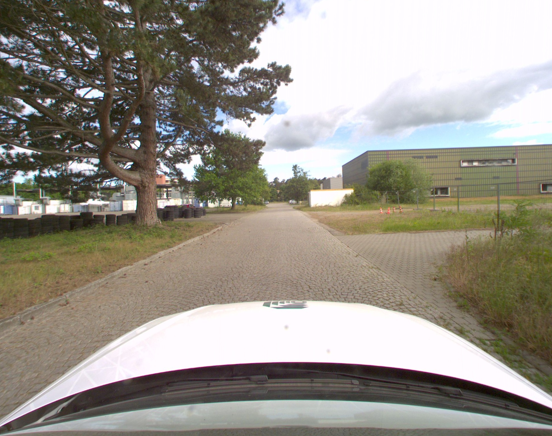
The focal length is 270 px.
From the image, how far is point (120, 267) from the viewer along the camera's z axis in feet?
21.5

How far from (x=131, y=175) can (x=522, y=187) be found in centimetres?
6662

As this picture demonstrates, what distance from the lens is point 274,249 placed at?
8403 mm

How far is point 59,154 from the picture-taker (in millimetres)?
10430

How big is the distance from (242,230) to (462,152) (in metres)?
54.2

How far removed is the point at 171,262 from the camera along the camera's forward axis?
7398 mm

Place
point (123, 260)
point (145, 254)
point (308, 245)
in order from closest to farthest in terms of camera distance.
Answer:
1. point (123, 260)
2. point (145, 254)
3. point (308, 245)

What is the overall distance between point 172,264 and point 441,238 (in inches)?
334

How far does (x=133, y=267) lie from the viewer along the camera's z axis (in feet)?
22.2

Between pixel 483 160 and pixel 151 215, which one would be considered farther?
pixel 483 160

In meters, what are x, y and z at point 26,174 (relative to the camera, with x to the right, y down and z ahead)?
(-12.22, -2.11, 13.28)

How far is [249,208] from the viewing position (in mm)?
44479

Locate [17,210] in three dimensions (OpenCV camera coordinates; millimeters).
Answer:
(-74310, -2157, 78741)

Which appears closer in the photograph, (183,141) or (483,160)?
(183,141)

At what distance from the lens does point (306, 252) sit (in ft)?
25.3

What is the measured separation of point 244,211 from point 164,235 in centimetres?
2738

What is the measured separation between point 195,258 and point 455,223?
10.9 metres

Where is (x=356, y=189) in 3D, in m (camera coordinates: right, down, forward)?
(11.94, -4.25, 39.36)

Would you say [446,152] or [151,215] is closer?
[151,215]

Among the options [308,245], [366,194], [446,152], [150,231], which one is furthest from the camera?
[446,152]

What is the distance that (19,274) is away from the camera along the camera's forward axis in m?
5.10

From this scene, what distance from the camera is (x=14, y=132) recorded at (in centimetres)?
1102

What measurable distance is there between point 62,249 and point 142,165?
19.9 feet
